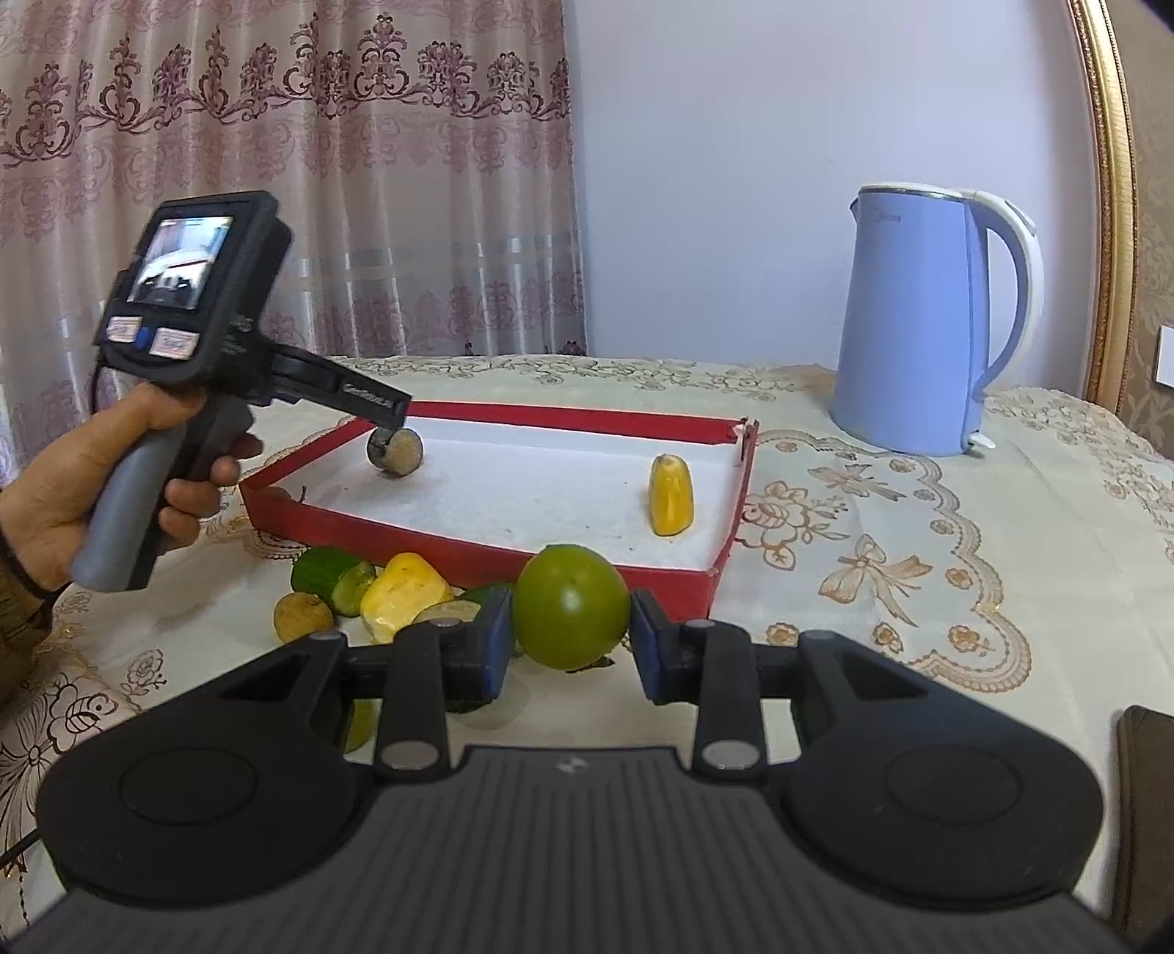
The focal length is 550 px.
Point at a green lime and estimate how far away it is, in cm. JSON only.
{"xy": [571, 607], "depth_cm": 12.7}
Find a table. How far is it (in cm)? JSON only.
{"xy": [916, 529], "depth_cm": 29.9}
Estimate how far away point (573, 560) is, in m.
0.13
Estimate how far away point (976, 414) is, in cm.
38.3
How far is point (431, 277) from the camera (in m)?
1.17
